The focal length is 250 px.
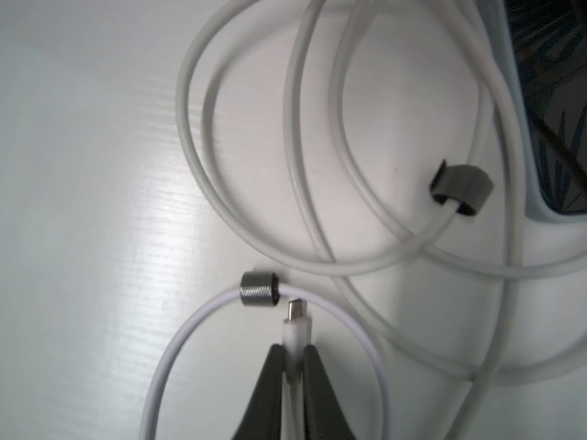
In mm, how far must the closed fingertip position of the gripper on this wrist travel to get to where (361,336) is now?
28

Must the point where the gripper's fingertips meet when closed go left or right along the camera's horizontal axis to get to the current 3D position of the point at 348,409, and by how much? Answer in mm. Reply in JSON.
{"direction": "right", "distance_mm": 22}

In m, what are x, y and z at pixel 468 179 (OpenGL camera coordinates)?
(0.067, 0.015, -0.096)

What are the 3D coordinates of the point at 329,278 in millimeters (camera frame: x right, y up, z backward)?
(15, -23, -104)

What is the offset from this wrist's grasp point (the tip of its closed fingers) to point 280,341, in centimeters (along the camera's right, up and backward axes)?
(-0.5, 0.3, -0.7)

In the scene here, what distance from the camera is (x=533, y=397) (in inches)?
4.04

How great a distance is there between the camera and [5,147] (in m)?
0.107

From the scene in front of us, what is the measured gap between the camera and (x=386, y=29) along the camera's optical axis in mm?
114

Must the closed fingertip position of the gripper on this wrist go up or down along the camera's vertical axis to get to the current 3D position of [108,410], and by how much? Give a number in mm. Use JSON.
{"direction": "down", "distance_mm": 22}

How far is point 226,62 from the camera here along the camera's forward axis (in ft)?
0.363

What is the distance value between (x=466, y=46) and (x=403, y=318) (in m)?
0.114

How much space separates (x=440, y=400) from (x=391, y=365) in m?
0.023

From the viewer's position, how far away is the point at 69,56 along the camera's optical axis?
11.0 cm

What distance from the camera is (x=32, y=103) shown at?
108 millimetres

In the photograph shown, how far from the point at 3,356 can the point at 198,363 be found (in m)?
0.080

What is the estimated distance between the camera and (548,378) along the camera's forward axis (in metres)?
0.102

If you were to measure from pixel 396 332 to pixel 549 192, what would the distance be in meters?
0.083

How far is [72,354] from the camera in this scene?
0.101 metres

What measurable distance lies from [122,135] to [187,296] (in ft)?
0.234

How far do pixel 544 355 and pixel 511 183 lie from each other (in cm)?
6.7

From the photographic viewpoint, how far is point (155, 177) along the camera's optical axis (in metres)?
0.106

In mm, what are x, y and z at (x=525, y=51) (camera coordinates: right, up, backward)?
(100, 68, -106)
